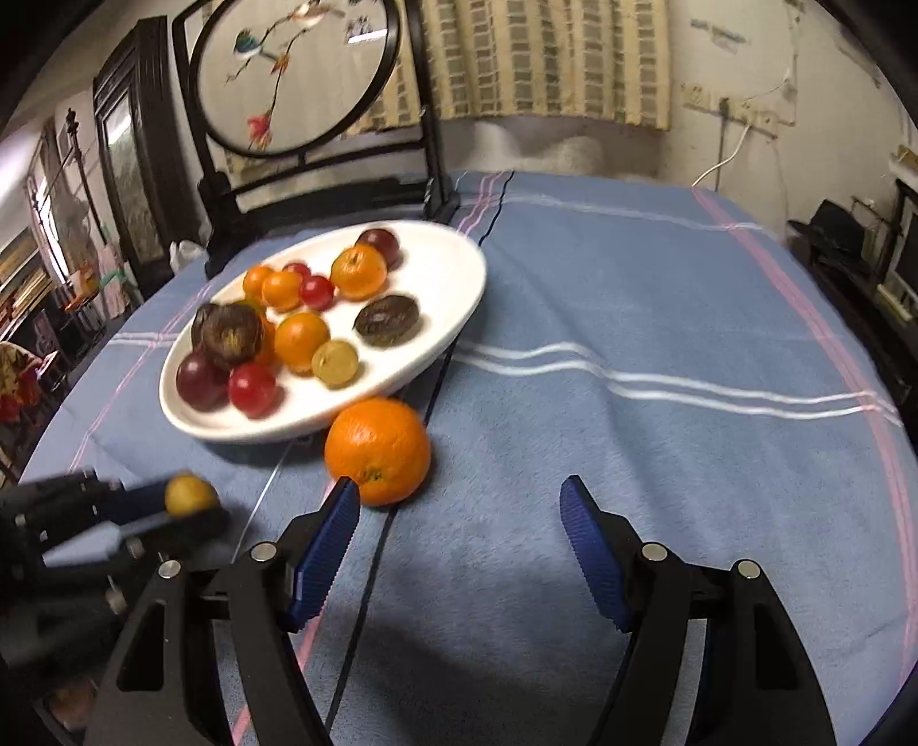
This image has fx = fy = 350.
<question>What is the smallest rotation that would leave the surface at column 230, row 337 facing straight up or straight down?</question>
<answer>50 deg</answer>
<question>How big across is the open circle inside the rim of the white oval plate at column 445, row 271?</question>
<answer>24.4 centimeters</answer>
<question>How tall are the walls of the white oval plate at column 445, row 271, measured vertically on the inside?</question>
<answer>3.2 centimeters</answer>
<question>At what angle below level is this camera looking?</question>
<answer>44 deg</answer>
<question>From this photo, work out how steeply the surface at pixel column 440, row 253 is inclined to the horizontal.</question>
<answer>43 deg</answer>
